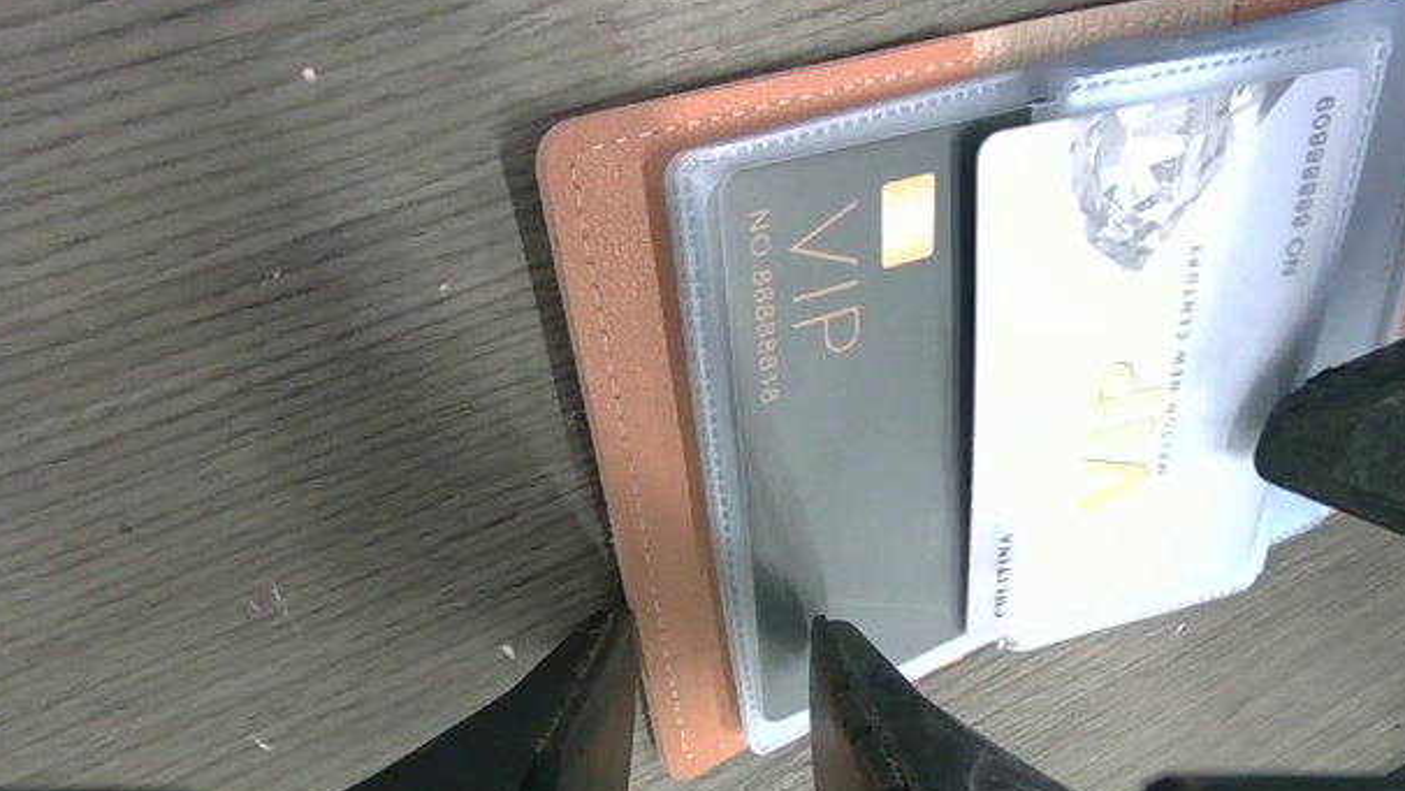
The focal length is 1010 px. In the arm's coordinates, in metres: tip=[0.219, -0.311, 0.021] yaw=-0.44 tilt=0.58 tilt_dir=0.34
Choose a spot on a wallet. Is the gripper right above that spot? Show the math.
Wallet: pixel (608, 149)
Spot straight below the gripper: (711, 631)
Error right in the picture ≈ -0.013 m
Error up in the picture ≈ 0.069 m
Picture right, in the arm's axes = (cos(yaw), sin(yaw)) = (cos(-0.44), sin(-0.44)) = (0.905, -0.426)
Picture up, in the arm's axes = (-sin(yaw), cos(yaw)) = (0.426, 0.905)
Move = error right × picture right + error up × picture up = -0.013 × (0.905, -0.426) + 0.069 × (0.426, 0.905) = (0.018, 0.068) m
Target = tip + move = (0.219, -0.311) + (0.018, 0.068) = (0.237, -0.243) m
Length of the move = √(0.018² + 0.068²) = 0.070 m
Lined up (within 0.02 m)? 0.070 ≥ 0.02, so no
